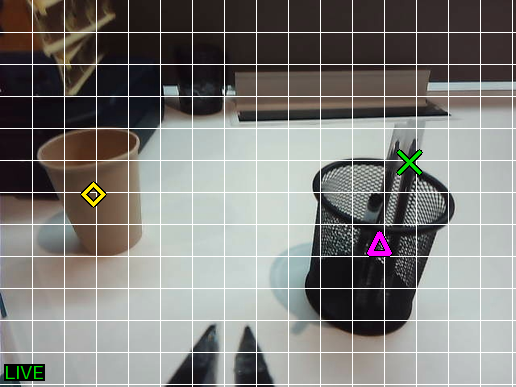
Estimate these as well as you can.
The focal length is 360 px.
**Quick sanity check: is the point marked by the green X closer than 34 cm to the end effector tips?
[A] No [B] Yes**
[B] Yes

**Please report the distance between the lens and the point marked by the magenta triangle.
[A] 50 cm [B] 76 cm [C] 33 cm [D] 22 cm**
[D] 22 cm

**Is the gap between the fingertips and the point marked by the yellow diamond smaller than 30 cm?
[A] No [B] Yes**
[B] Yes

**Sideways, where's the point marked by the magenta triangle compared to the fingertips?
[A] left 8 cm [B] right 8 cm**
[B] right 8 cm

